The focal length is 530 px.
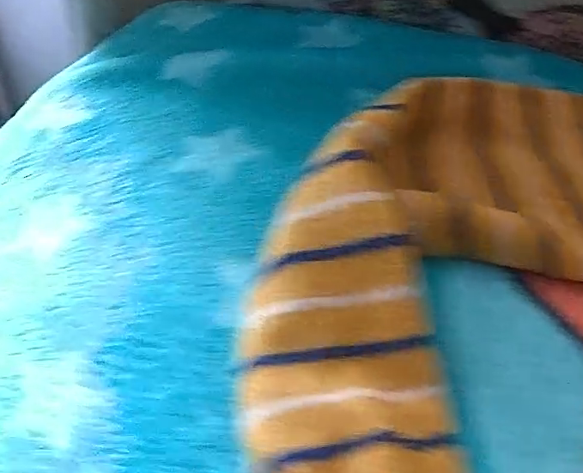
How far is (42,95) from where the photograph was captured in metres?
0.388

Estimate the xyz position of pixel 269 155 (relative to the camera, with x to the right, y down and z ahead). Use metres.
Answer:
(-0.014, -0.047, 0.308)

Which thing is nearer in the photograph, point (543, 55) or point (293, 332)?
point (293, 332)

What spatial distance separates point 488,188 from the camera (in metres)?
0.264

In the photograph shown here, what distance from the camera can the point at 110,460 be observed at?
19.7cm

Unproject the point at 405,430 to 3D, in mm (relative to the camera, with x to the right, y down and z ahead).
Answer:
(39, 68, 175)

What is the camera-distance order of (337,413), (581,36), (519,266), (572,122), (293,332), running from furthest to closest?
1. (581,36)
2. (572,122)
3. (519,266)
4. (293,332)
5. (337,413)

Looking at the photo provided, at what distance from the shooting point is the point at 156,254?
0.874 feet

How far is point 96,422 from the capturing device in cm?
20.9

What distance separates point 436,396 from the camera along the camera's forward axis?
184 millimetres

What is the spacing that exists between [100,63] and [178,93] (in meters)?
0.103

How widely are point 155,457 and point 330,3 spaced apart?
0.340m

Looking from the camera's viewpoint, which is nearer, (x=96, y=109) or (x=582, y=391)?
(x=582, y=391)

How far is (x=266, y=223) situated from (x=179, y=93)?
0.495 ft

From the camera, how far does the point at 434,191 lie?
0.260m

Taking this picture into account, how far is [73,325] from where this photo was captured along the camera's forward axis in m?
0.244

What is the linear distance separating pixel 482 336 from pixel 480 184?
3.49 inches

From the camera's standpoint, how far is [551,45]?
1.159 feet

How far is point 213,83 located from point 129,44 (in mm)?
128

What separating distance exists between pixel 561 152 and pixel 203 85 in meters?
0.242

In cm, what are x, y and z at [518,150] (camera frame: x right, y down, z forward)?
(12.4, -5.3, 27.8)

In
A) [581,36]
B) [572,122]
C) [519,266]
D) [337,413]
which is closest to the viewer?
[337,413]

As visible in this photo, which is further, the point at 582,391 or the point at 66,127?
the point at 66,127
